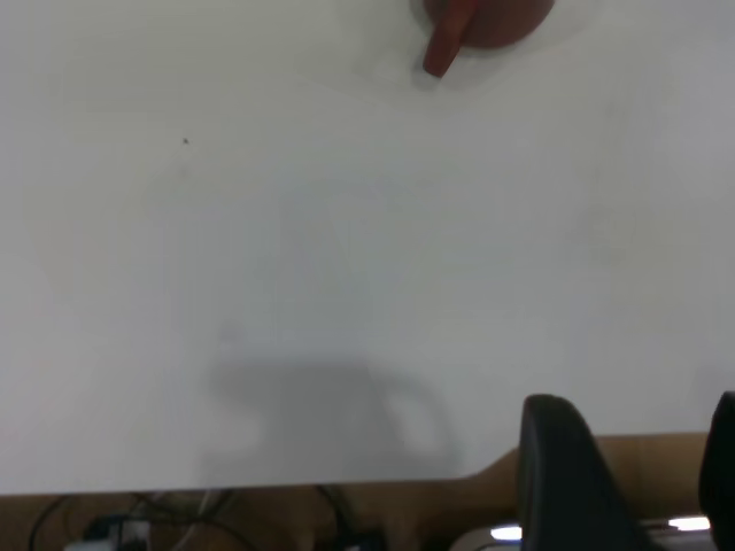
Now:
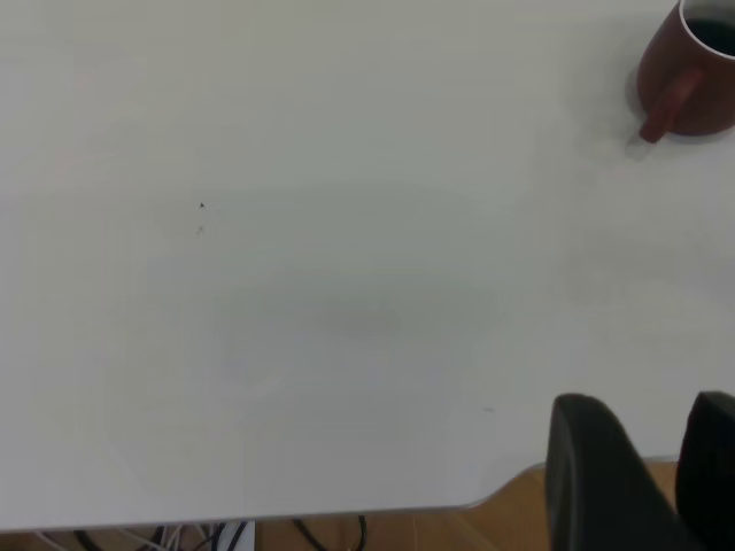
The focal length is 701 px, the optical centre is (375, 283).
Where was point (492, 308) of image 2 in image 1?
[498, 271]
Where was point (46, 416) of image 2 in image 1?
[41, 380]
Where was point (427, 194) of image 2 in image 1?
[436, 132]
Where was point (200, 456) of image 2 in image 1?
[198, 424]
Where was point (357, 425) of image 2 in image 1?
[354, 396]
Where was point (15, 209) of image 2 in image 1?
out of view
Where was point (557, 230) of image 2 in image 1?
[576, 180]
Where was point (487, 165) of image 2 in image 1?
[505, 96]
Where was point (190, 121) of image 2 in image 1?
[164, 29]
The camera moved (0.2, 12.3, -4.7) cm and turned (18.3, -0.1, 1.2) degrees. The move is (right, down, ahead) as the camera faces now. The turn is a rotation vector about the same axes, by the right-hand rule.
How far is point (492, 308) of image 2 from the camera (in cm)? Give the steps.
Match in image 1: (498, 271)
Lens distortion: small
Corrected for the turn = (498, 271) rotated by (-18.3, 0.1, -1.2) degrees = (507, 499)
Parallax in y = 499 - 308 = 191 px
Pixels from centre = 499 - 283 = 216 px
Depth = (focal length * move down - pixels from centre * move ahead) / parallax = (701 * 12.3 - 216 * (-4.7)) / 191 = (8622.3 - (-1015.2)) / 191 = 9637.5 / 191 = 50.5 cm
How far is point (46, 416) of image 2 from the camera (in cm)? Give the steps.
Match in image 1: (41, 380)
Lens distortion: small
Corrected for the turn = (41, 380) rotated by (-18.3, 0.1, -1.2) degrees = (12, 636)
Parallax in y = 636 - 416 = 220 px
Pixels from centre = 636 - 283 = 353 px
Depth = (focal length * move down - pixels from centre * move ahead) / parallax = (701 * 12.3 - 353 * (-4.7)) / 220 = (8622.3 - (-1659.1)) / 220 = 10281.4 / 220 = 46.7 cm
